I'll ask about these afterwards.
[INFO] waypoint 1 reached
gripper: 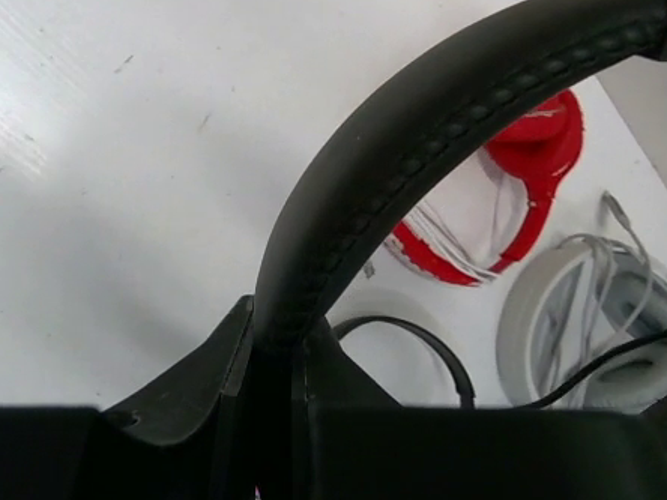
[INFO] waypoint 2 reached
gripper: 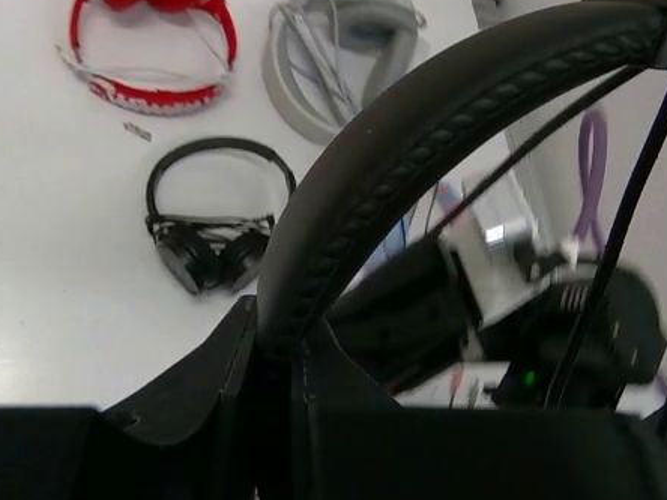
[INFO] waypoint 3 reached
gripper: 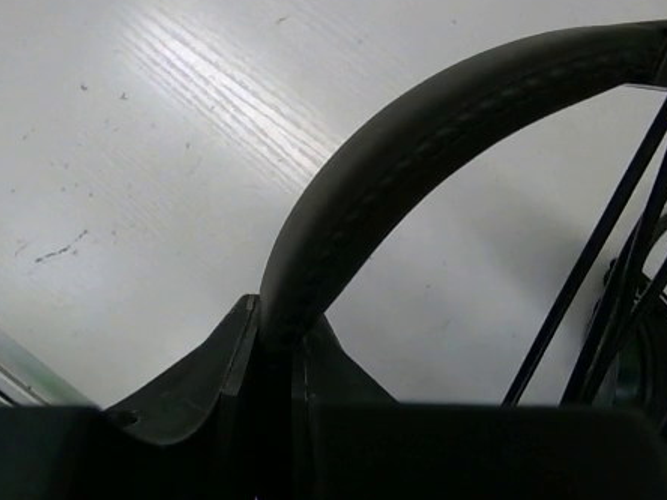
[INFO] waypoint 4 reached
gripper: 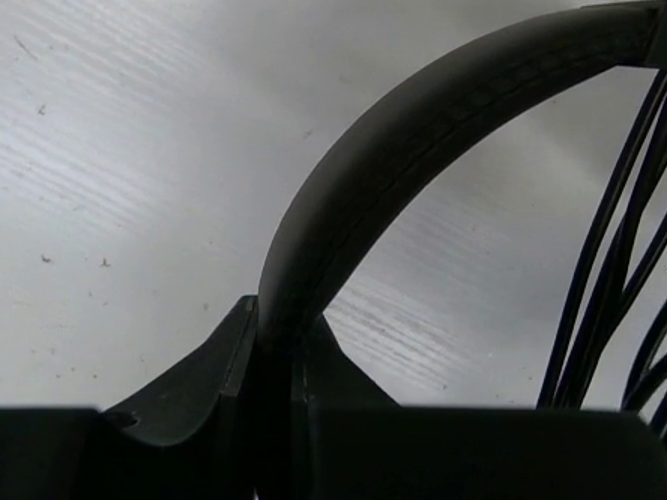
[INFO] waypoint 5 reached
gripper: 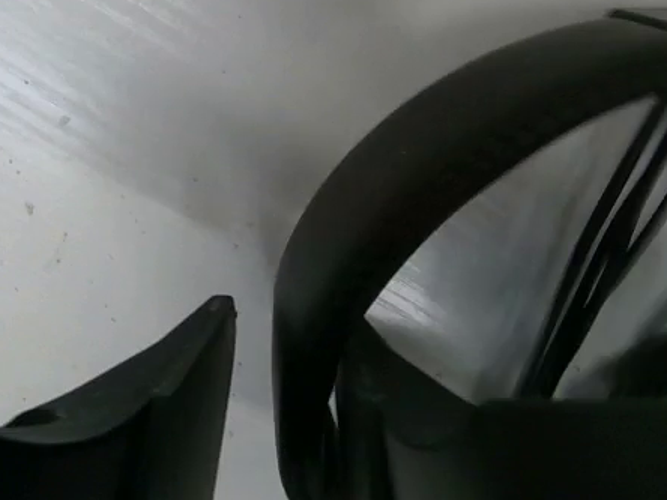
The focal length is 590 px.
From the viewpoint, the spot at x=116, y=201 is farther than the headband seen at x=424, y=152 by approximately 2 in.
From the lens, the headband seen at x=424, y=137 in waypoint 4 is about 4 in away.
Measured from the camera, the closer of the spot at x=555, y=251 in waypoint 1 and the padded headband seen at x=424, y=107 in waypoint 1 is the padded headband seen at x=424, y=107 in waypoint 1.
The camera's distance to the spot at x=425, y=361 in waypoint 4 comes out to 12 in.
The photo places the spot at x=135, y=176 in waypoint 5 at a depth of 6 in.
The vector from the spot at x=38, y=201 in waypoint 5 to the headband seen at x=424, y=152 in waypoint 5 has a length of 4 in.
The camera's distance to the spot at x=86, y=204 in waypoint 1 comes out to 15 in.
